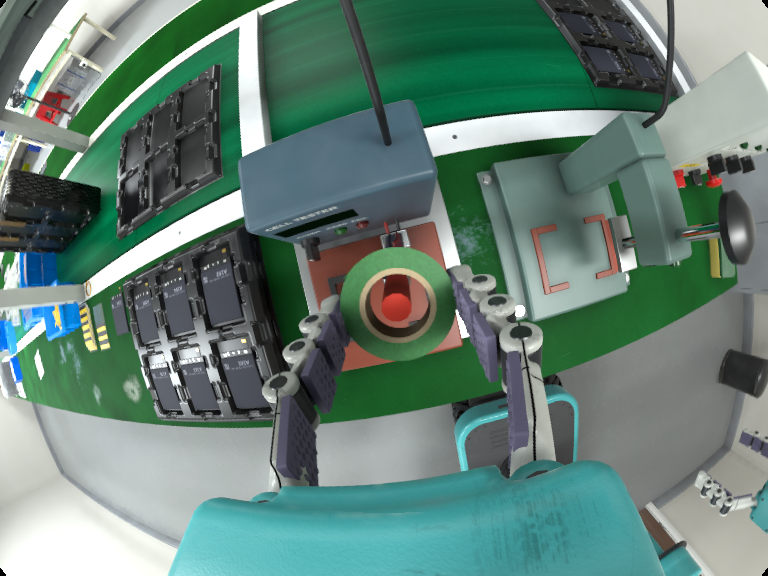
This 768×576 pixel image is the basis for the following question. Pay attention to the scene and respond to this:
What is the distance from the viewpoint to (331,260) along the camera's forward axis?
33.5 cm

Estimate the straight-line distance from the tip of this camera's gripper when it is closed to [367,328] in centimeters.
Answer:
2.0

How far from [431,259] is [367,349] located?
6.0 cm

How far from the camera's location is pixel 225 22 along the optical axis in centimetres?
36.6

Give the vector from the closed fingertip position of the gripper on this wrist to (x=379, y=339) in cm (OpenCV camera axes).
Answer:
(-1.0, 1.5, 0.5)

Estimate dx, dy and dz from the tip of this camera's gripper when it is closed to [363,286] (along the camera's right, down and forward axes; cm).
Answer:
(-1.9, -1.4, 0.1)

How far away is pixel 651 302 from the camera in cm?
30.3

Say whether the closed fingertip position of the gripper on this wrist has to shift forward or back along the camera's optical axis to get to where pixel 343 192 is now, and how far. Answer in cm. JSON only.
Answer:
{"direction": "forward", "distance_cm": 5.2}

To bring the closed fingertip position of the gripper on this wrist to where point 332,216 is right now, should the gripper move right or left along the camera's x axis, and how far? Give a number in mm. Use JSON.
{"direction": "left", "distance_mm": 52}

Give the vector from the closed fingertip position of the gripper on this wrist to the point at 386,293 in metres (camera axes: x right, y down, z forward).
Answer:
(-0.006, -0.010, 0.003)

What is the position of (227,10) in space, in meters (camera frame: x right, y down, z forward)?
(-0.364, -0.645, 0.365)

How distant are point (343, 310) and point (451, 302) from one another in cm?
5.8

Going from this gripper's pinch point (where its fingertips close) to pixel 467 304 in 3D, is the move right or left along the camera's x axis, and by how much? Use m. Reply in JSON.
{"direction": "right", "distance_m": 0.027}

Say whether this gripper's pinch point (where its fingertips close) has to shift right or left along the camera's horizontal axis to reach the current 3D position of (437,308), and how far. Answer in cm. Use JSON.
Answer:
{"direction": "right", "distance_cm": 2.0}

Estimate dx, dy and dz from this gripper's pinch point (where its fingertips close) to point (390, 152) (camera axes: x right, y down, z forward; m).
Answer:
(-0.003, -0.113, 0.046)

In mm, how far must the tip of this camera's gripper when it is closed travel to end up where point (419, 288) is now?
179

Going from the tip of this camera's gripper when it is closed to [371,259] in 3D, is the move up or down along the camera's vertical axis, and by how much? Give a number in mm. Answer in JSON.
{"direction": "up", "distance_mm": 28}

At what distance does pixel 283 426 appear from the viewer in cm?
7.7

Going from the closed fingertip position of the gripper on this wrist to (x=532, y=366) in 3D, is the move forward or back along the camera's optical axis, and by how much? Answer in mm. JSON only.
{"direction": "back", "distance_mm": 71}

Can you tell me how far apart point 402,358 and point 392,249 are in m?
0.059
